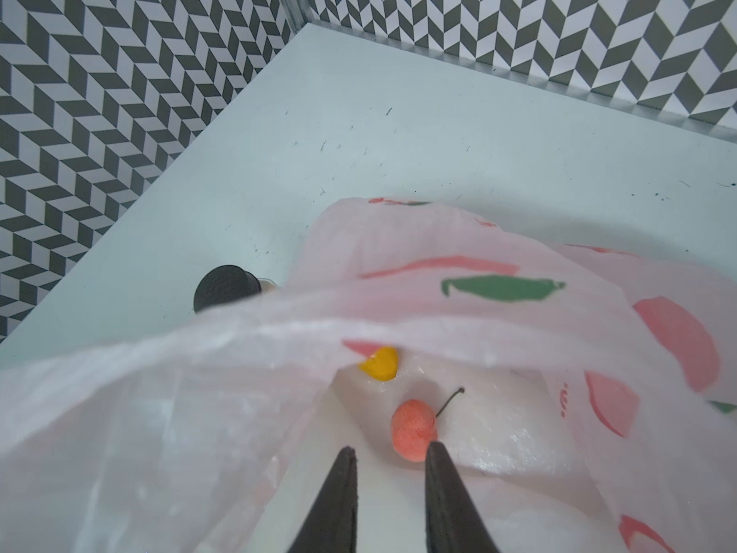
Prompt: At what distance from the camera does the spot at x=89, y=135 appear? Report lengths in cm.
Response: approx. 41.5 cm

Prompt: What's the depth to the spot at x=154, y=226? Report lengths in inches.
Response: approx. 15.0 in

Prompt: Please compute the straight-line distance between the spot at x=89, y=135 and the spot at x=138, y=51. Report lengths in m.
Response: approx. 0.127 m

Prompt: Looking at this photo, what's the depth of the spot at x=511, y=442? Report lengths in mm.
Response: approx. 234 mm

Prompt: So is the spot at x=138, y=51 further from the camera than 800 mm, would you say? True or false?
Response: false

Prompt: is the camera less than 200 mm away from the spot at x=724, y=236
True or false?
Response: false

